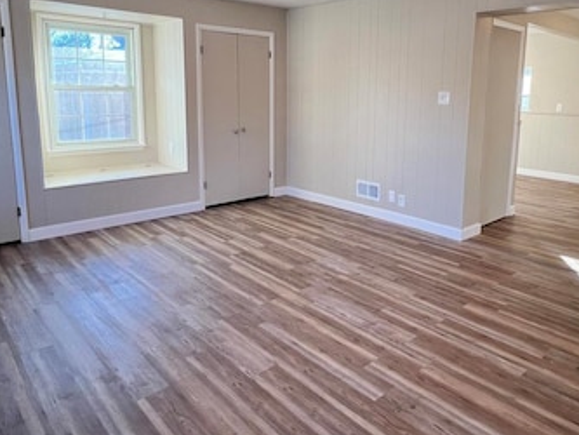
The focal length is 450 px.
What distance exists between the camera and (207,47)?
5228 millimetres

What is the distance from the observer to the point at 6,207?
4.47 meters

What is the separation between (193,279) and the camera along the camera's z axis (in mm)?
3672

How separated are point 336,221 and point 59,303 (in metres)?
2.73

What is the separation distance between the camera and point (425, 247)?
418 centimetres

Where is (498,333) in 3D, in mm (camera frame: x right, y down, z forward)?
(1305, 696, 2726)

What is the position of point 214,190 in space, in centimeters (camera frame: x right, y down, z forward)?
(-88, -38, 576)

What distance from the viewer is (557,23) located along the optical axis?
498cm

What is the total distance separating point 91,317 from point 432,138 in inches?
130

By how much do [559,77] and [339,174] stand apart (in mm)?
4473

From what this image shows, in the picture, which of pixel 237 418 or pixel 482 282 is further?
pixel 482 282

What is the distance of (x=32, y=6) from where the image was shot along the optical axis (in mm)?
4315

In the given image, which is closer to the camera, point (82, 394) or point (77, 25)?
point (82, 394)

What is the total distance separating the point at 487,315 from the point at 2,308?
10.5 feet

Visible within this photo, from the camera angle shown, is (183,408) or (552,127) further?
(552,127)

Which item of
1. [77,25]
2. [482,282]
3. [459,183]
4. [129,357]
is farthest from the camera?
[77,25]

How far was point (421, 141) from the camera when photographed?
449 cm

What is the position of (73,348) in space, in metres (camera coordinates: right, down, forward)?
(-1.18, 0.70, 2.82)

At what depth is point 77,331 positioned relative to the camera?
3.00 metres

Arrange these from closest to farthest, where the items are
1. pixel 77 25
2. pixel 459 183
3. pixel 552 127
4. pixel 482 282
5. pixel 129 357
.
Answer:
pixel 129 357, pixel 482 282, pixel 459 183, pixel 77 25, pixel 552 127

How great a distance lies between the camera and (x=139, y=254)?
423cm

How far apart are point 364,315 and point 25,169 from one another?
11.3 ft

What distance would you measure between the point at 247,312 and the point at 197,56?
3302mm
